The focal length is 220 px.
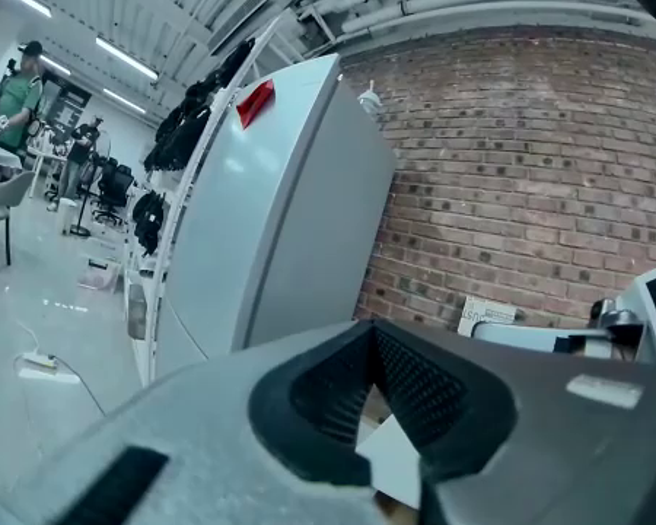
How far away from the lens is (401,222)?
0.916 m

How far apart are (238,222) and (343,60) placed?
5.897 ft

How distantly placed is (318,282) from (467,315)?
0.514 m

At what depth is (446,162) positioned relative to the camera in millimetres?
800

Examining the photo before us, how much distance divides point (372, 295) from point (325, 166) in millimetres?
611

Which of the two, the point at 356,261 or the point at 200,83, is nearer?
the point at 356,261

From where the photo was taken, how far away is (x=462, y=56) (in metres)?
0.737

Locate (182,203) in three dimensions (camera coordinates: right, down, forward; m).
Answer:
(-0.575, -0.205, 0.788)

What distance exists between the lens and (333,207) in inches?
24.91

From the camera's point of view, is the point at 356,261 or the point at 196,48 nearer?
the point at 356,261

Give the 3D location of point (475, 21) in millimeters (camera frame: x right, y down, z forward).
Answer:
(860, -1443, 634)

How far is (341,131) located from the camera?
0.557 metres

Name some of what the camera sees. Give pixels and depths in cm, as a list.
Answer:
- grey cabinet [289, 225]: 52.8 cm

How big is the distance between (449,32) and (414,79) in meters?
0.492

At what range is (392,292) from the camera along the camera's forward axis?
912 millimetres

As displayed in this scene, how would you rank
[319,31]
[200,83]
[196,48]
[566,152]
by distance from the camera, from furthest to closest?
[196,48] → [319,31] → [200,83] → [566,152]

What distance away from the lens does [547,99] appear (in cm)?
49.1

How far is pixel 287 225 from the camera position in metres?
0.526
